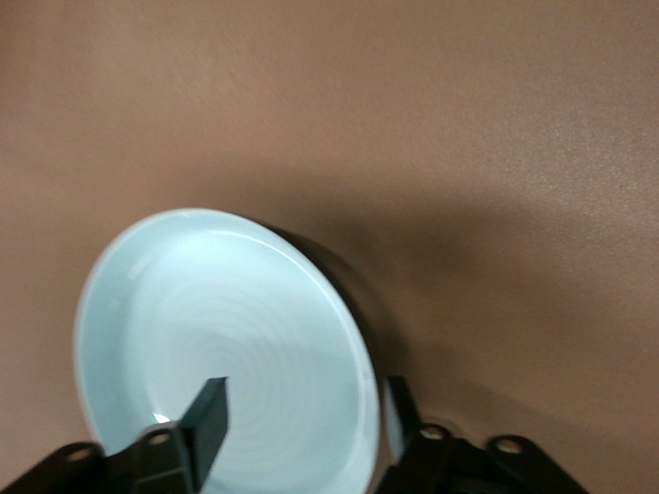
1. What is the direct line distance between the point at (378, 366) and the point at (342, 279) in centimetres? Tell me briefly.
Just about 4.6 cm.
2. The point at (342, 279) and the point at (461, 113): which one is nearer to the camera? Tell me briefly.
Going with the point at (461, 113).
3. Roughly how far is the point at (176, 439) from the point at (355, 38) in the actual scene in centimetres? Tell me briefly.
The distance is about 17.3 cm.
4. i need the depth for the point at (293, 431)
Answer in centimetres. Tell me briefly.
I'd estimate 20.9 cm.
